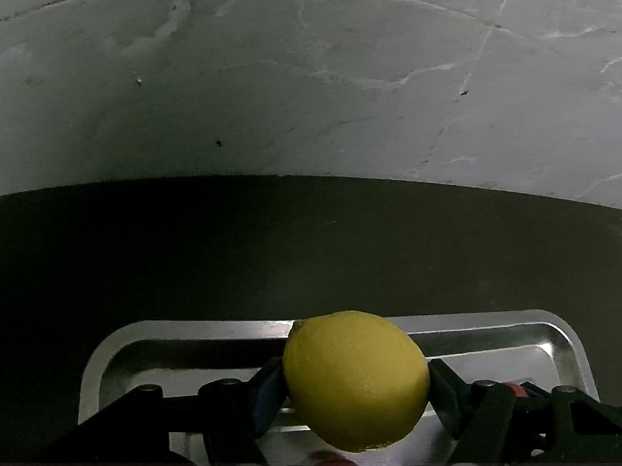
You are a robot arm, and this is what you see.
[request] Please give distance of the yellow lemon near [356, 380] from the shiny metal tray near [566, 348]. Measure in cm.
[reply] 18.6cm
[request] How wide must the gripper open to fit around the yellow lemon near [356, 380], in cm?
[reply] 5.4cm
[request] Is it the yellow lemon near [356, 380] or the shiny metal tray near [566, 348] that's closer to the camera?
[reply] The yellow lemon
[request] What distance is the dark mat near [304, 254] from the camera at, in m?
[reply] 0.231m
